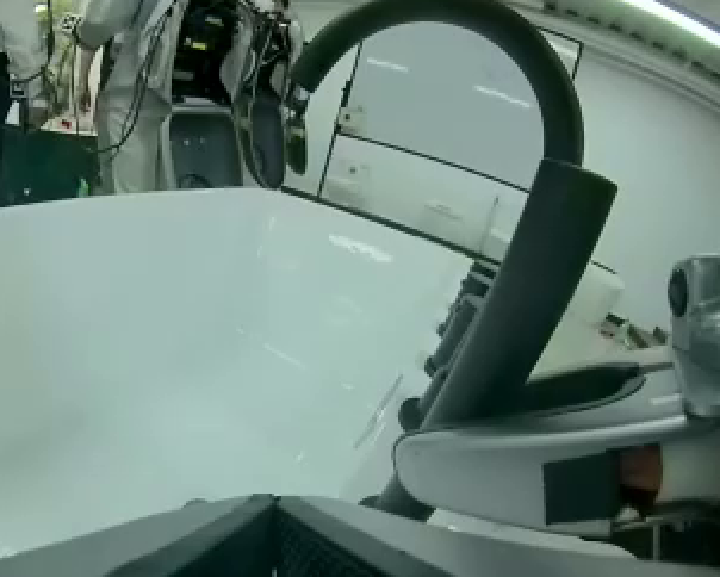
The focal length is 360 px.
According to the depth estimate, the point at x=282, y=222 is 101.2 centimeters from the camera.
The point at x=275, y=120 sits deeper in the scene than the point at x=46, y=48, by 106.3 centimeters.
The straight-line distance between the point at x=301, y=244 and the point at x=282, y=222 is 8.5 centimeters.
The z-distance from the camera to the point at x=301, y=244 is 100.6 centimeters.
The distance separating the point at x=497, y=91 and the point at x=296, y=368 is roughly 177.2 centimeters.
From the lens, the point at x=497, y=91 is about 183.7 centimeters away.
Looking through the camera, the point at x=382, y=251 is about 96.3 centimeters away.
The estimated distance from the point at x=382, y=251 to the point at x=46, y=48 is 102.3 centimeters.
